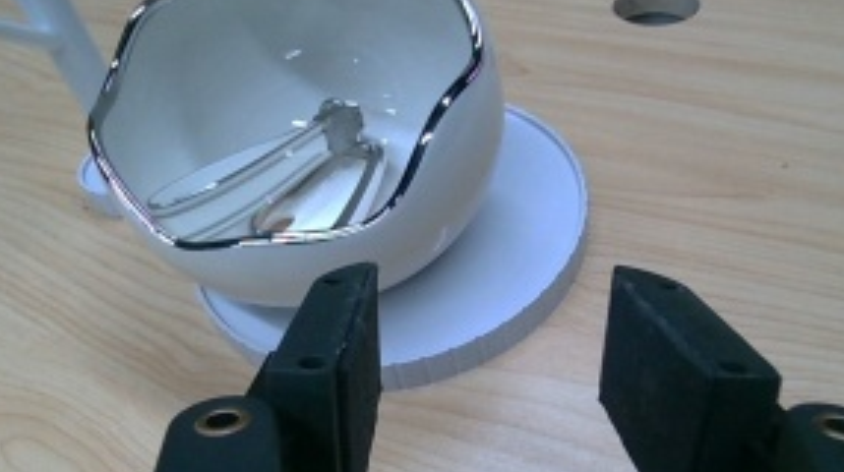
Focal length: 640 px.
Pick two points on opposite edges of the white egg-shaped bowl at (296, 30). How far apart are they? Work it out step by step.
Actual span ≈ 13.1 cm
Opposite edges: (89, 130), (499, 118)
Span in the image = sqrt((499 - 89)^2 + (130 - 118)^2) = 410 px
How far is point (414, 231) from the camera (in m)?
0.20
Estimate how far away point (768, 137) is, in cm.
28.8
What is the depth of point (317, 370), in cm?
7.5
